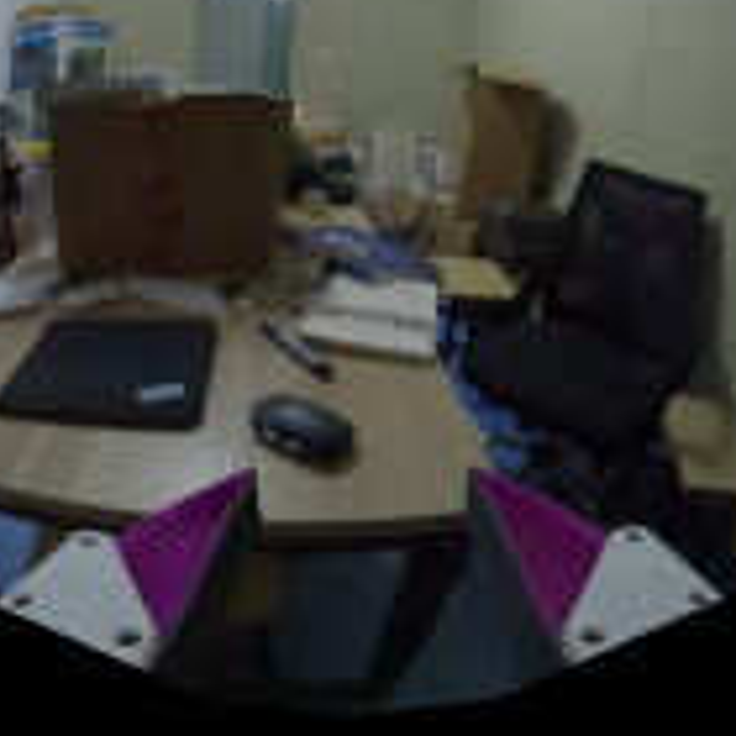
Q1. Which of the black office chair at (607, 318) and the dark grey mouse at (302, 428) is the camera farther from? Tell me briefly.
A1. the black office chair

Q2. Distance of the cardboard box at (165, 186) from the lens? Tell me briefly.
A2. Looks like 65.9cm.

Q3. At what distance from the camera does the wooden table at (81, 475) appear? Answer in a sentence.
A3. I'd estimate 34.3cm.

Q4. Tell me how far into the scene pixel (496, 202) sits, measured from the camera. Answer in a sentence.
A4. The camera is 190.5cm from pixel (496, 202).

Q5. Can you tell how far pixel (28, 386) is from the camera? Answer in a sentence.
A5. That's 41.9cm.

